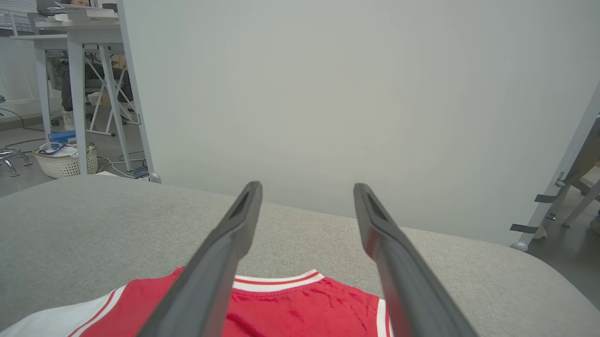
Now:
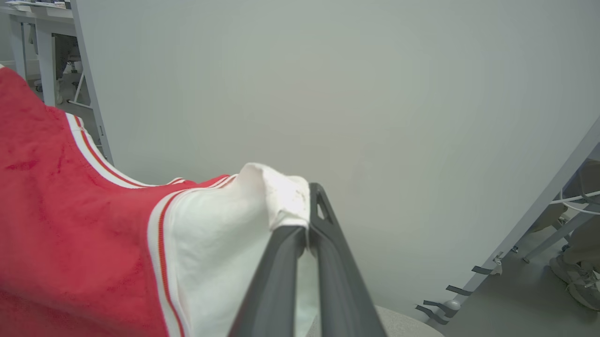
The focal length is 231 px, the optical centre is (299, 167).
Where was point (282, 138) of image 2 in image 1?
[330, 91]
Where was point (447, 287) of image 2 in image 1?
[511, 227]
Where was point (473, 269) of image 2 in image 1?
[536, 199]
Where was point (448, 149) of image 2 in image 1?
[495, 71]
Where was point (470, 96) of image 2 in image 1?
[507, 16]
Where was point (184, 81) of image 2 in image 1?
[231, 51]
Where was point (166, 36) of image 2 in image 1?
[214, 10]
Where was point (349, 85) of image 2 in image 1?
[394, 24]
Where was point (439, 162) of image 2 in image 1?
[488, 86]
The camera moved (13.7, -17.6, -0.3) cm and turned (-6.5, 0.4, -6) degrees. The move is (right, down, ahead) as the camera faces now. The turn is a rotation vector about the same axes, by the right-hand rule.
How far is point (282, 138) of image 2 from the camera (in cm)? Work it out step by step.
Match in image 1: (330, 91)
Lens distortion: small
Corrected for the turn = (330, 91) rotated by (6.5, -0.4, 6) degrees = (339, 65)
Parallax in y = 65 − 138 = -73 px
Pixels from centre = 65 − 167 = -102 px
Depth = (focal length × move down − pixels from centre × move ahead) ÷ parallax = (231 × (-17.6) − (-102) × (-0.3)) ÷ (-73) = (-4065.6 − 30.6) ÷ (-73) = -4096.2 ÷ (-73) = 56.1 cm
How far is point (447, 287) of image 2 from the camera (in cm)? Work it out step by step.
Match in image 1: (511, 227)
Lens distortion: too large to triangulate
Estimated depth ≈ 61.3 cm
